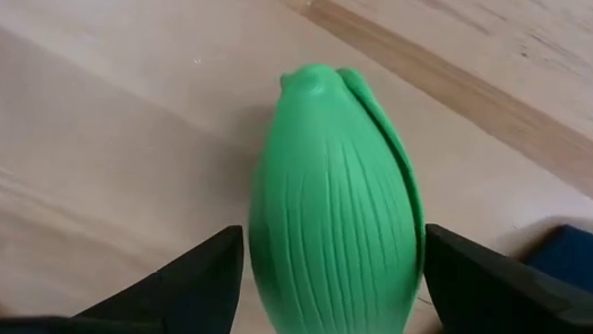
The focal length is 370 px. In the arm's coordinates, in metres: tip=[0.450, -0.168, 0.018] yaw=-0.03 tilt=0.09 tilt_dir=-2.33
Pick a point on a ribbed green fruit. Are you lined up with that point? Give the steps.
Ribbed green fruit: at (337, 227)
Where the gripper would land: (336, 240)
Offset right in the image ~ 0.000 m
Offset up in the image ~ 0.016 m
Image right, in the arm's axes = (cos(yaw), sin(yaw)) = (cos(-0.03), sin(-0.03)) = (1.000, -0.030)
Image up, in the arm's axes = (-sin(yaw), cos(yaw)) = (0.030, 1.000)
Move = offset right * image right + offset up * image up = 0.000 * (1.000, -0.030) + 0.016 * (0.030, 1.000) = (0.000, 0.016) m
Goal = tip + move = (0.450, -0.168) + (0.000, 0.016) = (0.450, -0.152) m
Distance to move = sqrt(0.000**2 + 0.016**2) = 0.016 m
Lined up (within 0.02 m)? 0.016 < 0.02, so yes
